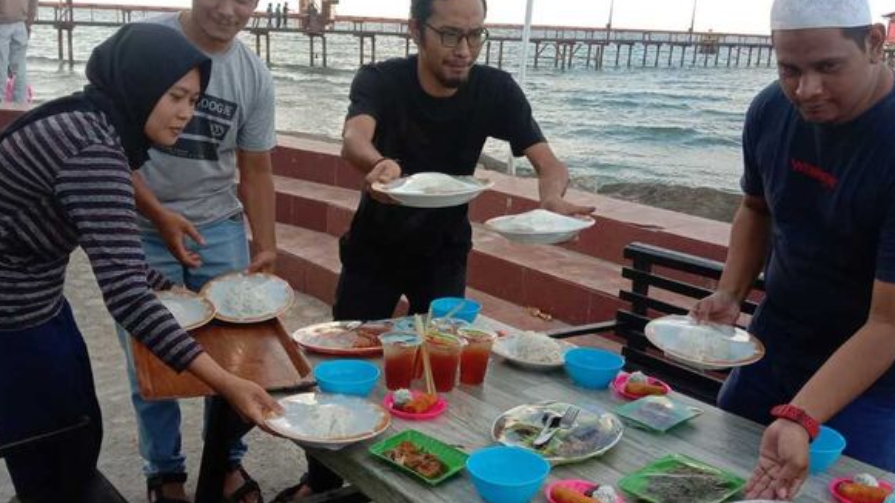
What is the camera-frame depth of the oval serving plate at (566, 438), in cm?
198.3
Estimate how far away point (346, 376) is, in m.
2.197
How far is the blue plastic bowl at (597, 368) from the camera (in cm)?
235.0
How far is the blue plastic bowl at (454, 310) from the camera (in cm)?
266.2
